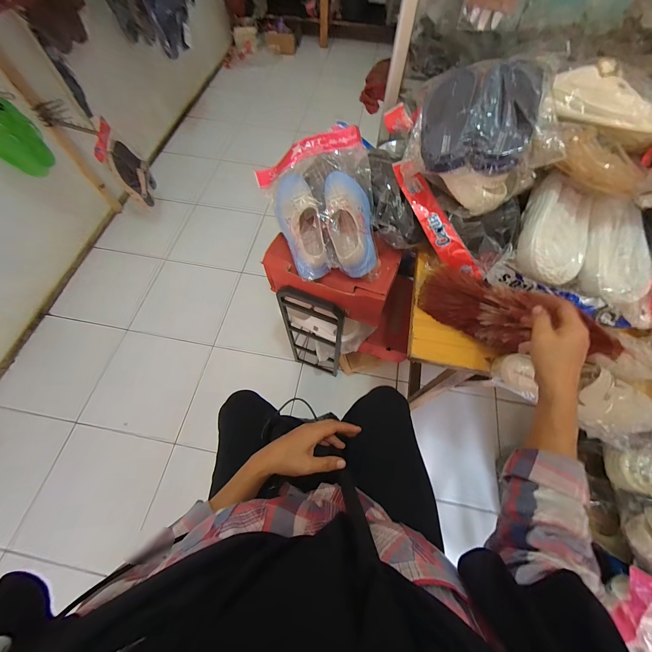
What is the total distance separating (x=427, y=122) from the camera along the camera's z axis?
491 mm

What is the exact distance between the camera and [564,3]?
1.53 meters

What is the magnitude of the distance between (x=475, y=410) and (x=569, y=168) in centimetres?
91.7

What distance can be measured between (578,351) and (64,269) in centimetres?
196.1

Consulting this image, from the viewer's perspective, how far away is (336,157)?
659 millimetres

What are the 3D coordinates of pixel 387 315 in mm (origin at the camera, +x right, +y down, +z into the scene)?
(227, -39, 1040)

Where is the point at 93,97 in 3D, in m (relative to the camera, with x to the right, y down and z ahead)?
(-1.028, -1.009, 1.243)

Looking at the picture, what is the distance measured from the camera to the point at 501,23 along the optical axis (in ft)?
1.65

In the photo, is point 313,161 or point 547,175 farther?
point 313,161

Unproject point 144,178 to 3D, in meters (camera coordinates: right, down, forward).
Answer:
(-0.849, -0.690, 1.315)

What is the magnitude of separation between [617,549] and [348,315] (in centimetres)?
75.6

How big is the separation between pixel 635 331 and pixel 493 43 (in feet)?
2.15

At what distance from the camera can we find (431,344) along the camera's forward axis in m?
0.56

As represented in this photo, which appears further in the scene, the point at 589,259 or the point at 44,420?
the point at 44,420

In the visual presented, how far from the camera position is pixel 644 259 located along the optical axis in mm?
500

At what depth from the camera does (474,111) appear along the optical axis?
1.495 ft

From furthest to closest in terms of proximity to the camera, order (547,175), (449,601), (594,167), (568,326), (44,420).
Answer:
(44,420) → (547,175) → (594,167) → (568,326) → (449,601)

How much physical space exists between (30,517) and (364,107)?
296.9 cm

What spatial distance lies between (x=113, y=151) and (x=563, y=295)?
65.63 inches

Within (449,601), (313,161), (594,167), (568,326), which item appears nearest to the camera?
(449,601)

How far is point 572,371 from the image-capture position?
1.104 ft

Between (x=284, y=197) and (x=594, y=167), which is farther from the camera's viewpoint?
(x=284, y=197)

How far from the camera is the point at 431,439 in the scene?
3.580ft
